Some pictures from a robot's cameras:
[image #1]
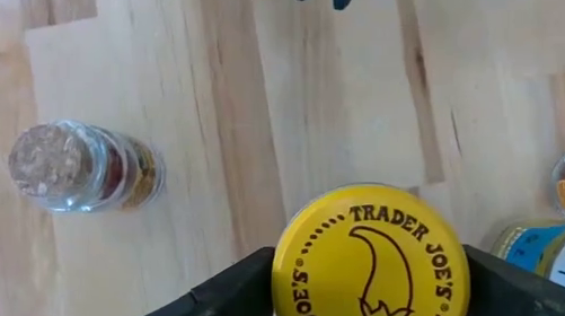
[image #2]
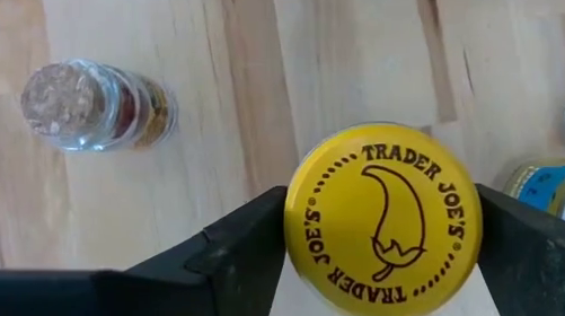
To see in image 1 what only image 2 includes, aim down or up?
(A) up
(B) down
(B)
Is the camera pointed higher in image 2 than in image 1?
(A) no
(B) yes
(A)
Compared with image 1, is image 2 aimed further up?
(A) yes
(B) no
(B)
